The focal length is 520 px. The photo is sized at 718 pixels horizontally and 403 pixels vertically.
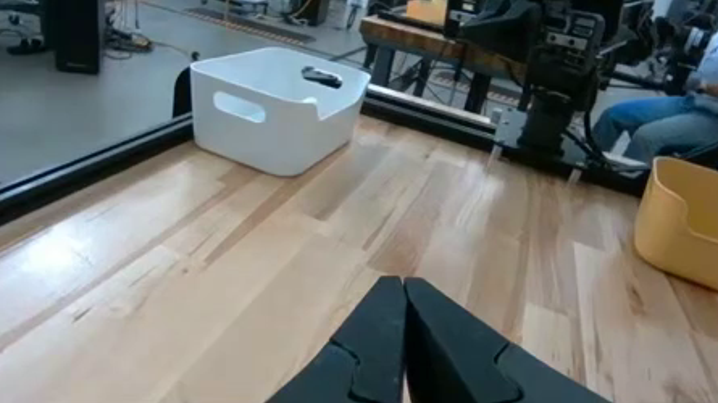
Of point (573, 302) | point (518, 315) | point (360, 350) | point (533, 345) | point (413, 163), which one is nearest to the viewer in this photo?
point (360, 350)

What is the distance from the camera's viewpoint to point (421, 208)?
0.529 meters

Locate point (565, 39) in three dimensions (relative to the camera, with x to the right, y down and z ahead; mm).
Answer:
(206, -162, 523)

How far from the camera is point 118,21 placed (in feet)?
14.069

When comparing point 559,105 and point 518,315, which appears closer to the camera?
point 518,315

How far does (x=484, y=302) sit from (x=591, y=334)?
8.2cm

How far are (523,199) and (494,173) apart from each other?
6.4cm

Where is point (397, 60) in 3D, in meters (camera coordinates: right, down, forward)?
(0.189, -0.684, 2.550)

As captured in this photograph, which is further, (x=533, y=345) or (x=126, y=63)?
(x=126, y=63)

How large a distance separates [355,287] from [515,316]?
12.3 centimetres

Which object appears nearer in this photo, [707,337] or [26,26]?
[707,337]

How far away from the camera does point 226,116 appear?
0.514 m

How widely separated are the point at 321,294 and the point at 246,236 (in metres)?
0.088

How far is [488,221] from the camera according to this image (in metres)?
0.533

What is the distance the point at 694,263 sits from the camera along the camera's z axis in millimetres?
485

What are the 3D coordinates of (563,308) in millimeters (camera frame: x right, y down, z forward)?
(164, 86, 415)

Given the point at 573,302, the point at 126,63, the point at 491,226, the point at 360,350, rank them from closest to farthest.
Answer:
the point at 360,350, the point at 573,302, the point at 491,226, the point at 126,63

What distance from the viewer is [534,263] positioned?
472 millimetres

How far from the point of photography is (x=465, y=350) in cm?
7.2

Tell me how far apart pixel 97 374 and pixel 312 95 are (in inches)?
18.25

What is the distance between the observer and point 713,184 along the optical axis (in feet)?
1.844

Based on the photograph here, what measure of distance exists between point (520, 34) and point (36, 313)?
48.1 centimetres

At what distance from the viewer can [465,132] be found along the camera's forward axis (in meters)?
0.735
